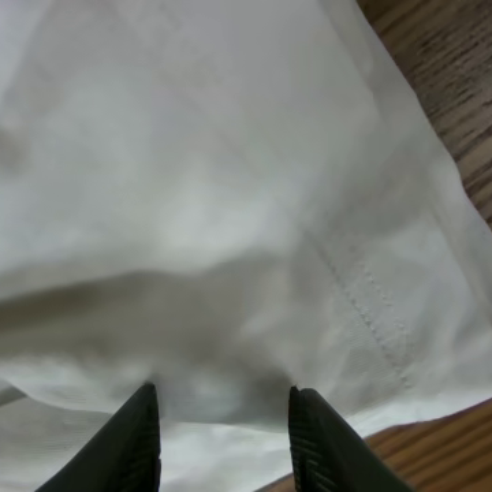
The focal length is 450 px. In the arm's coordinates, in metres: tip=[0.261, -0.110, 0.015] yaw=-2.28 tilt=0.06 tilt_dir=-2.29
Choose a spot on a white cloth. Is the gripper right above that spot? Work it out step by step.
White cloth: at (134, 197)
Where the gripper would land: (230, 347)
Offset right in the image ≈ -0.020 m
Offset up in the image ≈ 0.041 m
Image right, in the arm's axes = (cos(yaw), sin(yaw)) = (cos(-2.28), sin(-2.28)) = (-0.651, -0.759)
Image up, in the arm's axes = (-sin(yaw), cos(yaw)) = (0.759, -0.651)
Move = offset right · image right + offset up · image up = -0.020 · (-0.651, -0.759) + 0.041 · (0.759, -0.651) = (0.044, -0.012) m
Goal = tip + move = (0.261, -0.110) + (0.044, -0.012) = (0.305, -0.122) m
Distance to move = √(0.044² + (-0.012)²) = 0.046 m
Lined up (within 0.02 m)? 0.046 ≥ 0.02, so no
